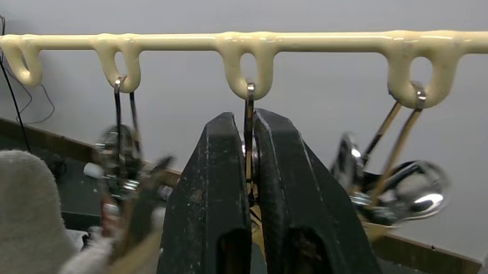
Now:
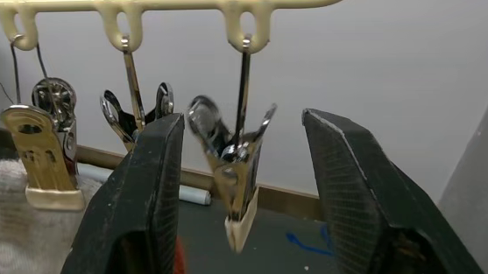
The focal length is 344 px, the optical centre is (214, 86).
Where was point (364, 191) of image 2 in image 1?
on the gripper
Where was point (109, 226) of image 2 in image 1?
on the gripper
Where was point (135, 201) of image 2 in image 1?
on the gripper
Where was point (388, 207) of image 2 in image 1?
on the gripper
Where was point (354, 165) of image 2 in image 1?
on the gripper
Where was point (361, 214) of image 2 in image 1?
on the gripper
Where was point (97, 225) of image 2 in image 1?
on the gripper
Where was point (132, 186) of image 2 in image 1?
on the gripper
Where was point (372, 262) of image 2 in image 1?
on the gripper
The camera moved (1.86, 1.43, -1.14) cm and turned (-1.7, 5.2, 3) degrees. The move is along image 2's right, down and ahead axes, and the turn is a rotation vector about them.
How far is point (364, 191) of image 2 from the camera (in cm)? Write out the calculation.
Same point in image 1: it moves with the camera, so can't triangulate
Depth ~ 6.7 cm
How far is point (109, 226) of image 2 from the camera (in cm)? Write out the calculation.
Same point in image 1: it moves with the camera, so can't triangulate
Depth ~ 6.1 cm
